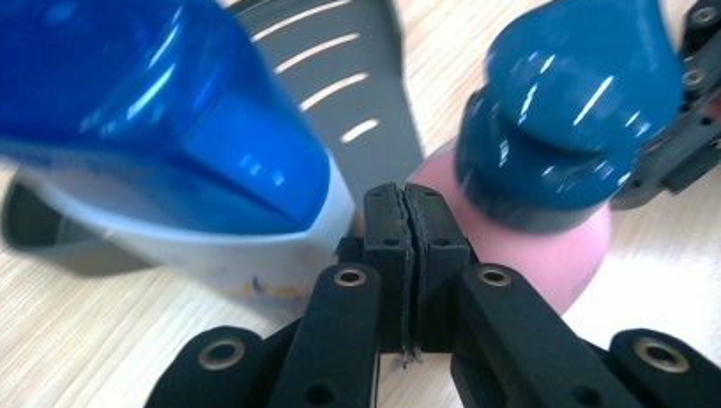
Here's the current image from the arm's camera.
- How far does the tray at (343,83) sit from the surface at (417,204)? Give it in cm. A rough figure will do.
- 19 centimeters
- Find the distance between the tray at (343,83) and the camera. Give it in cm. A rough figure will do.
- 26 centimeters
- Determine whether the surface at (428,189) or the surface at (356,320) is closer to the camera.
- The surface at (356,320)
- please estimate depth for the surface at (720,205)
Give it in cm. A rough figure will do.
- 20 centimeters
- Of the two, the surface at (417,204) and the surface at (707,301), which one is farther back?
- The surface at (707,301)
